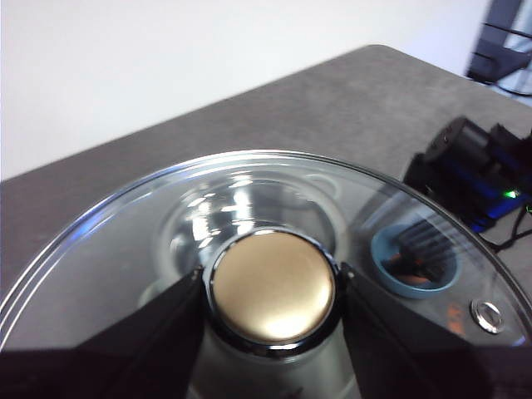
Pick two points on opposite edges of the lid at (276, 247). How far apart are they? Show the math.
Physical span ≈ 20.2 cm
Endpoints: (43, 250), (483, 246)
Span in pixels = √((483 - 43)² + (250 - 246)²) = 440 px
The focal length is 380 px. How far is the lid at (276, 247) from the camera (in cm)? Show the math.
Depth = focal length · physical span / span in pixels = 380 · 20.2 / 440 = 17.4 cm
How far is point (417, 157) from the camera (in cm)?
45.1
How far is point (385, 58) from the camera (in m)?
1.11
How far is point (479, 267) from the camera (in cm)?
17.4
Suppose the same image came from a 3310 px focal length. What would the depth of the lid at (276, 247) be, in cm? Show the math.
Depth = focal length · physical span / span in pixels = 3310 · 20.2 / 440 = 152.0 cm
